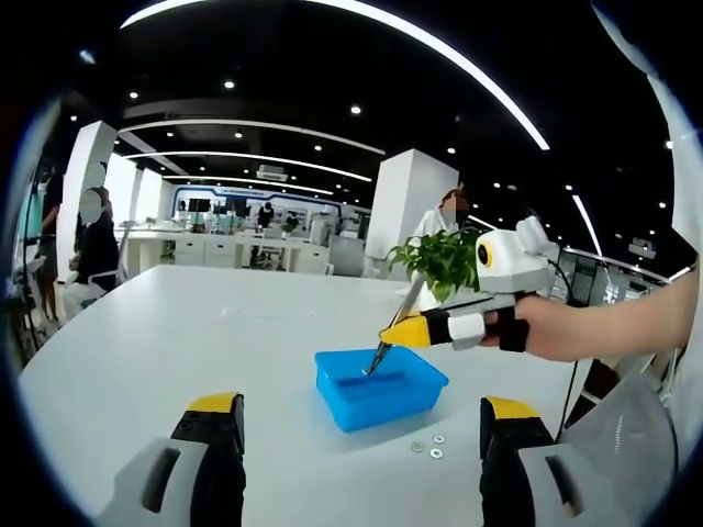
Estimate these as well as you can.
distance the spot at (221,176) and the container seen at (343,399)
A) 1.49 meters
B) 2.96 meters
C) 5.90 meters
C)
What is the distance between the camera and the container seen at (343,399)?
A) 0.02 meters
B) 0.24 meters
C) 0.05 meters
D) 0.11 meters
B)
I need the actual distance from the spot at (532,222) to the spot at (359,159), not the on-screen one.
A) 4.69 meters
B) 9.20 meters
A)
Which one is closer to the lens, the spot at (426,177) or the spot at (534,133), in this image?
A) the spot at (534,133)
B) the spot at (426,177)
A)
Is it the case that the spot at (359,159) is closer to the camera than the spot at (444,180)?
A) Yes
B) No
B)
